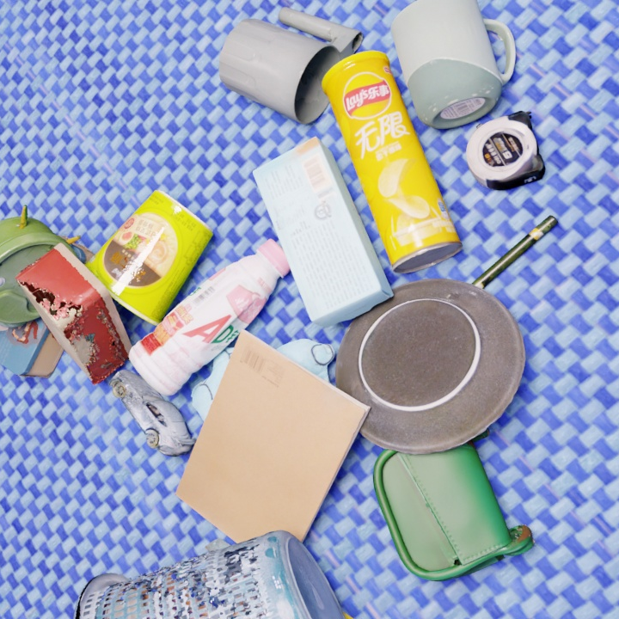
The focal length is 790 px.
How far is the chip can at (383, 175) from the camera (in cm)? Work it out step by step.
Opposite edges: (348, 56), (431, 266)
True size across the view ≈ 22.2 cm
Size in the image = √((431 - 348)² + (266 - 56)²) = 226 px
Depth = focal length × true size / size in the image = 790 × 22.2 / 226 = 77.6 cm
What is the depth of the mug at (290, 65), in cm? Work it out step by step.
Opposite edges: (220, 52), (328, 104)
True size across the view ≈ 12.8 cm
Size in the image = √((328 - 220)² + (104 - 52)²) = 120 px
Depth = focal length × true size / size in the image = 790 × 12.8 / 120 = 84.3 cm
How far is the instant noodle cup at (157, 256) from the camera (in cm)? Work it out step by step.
Opposite edges: (190, 211), (116, 301)
True size across the view ≈ 12.9 cm
Size in the image = √((190 - 116)² + (301 - 211)²) = 117 px
Depth = focal length × true size / size in the image = 790 × 12.9 / 117 = 87.1 cm
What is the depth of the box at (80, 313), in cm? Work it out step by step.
Opposite edges: (39, 258), (119, 368)
True size across the view ≈ 14.7 cm
Size in the image = √((119 - 39)² + (368 - 258)²) = 136 px
Depth = focal length × true size / size in the image = 790 × 14.7 / 136 = 85.4 cm
